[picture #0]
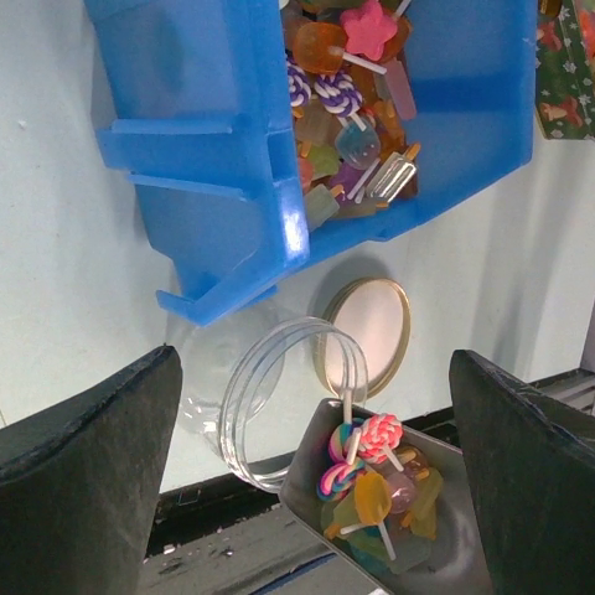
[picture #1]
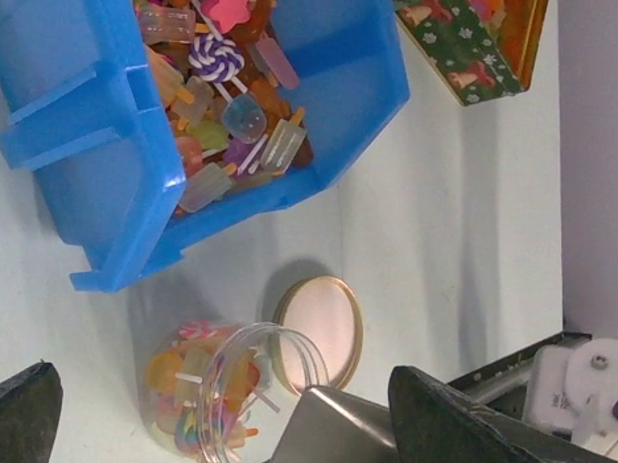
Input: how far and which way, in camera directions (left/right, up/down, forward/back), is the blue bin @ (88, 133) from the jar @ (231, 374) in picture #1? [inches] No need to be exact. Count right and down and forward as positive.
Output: -2, -4, -4
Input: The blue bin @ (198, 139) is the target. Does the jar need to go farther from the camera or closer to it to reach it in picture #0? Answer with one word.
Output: closer
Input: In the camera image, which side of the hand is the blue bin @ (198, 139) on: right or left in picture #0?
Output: left
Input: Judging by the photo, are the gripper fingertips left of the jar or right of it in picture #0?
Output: right
